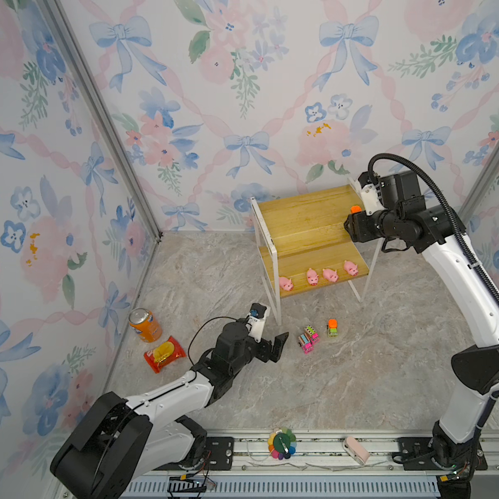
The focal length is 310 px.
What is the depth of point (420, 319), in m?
0.99
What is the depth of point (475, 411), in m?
0.57
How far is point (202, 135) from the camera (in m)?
0.95
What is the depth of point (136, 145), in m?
0.97
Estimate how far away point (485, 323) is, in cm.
46.9
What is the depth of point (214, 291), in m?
1.06
